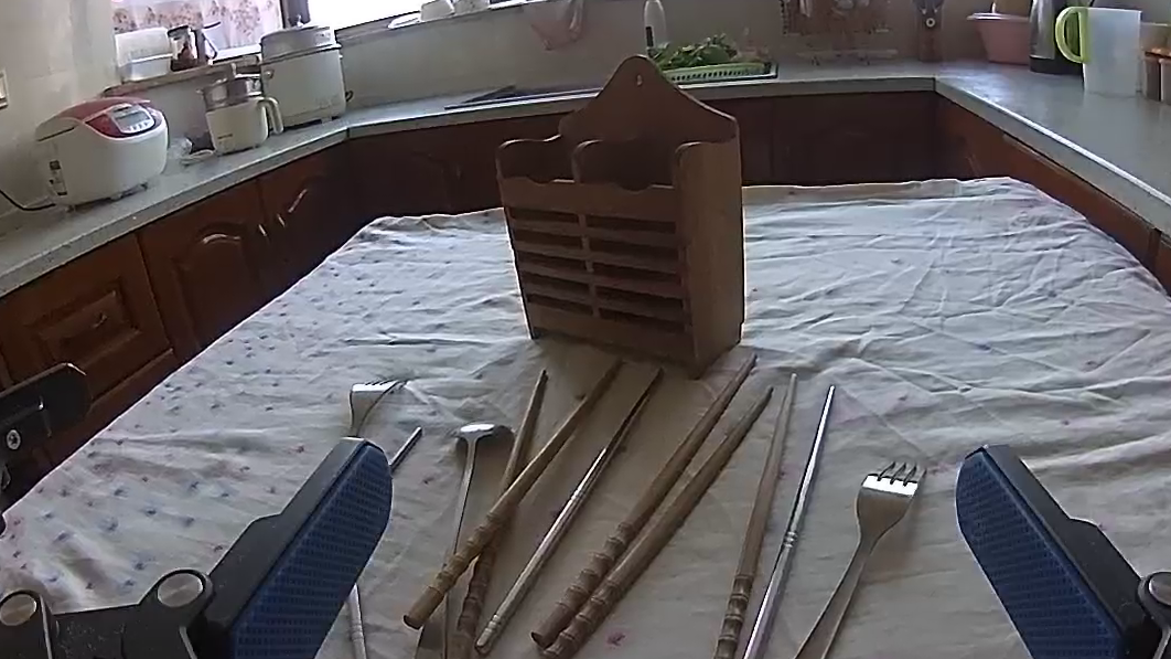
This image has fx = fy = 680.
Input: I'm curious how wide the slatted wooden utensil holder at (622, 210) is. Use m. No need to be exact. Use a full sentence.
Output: Edge to edge, the slatted wooden utensil holder at (622, 210) spans 0.16 meters.
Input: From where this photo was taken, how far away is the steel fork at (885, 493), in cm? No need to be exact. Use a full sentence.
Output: The camera sees the steel fork at (885, 493) at a depth of 26 centimeters.
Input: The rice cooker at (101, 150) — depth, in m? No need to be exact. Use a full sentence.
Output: The camera sees the rice cooker at (101, 150) at a depth of 1.01 meters.
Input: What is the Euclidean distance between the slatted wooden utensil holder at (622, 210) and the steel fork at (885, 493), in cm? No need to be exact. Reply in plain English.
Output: Straight-line distance, the slatted wooden utensil holder at (622, 210) to the steel fork at (885, 493): 22 centimeters.
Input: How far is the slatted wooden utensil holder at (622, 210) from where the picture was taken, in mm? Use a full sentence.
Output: The depth of the slatted wooden utensil holder at (622, 210) is 394 millimeters.
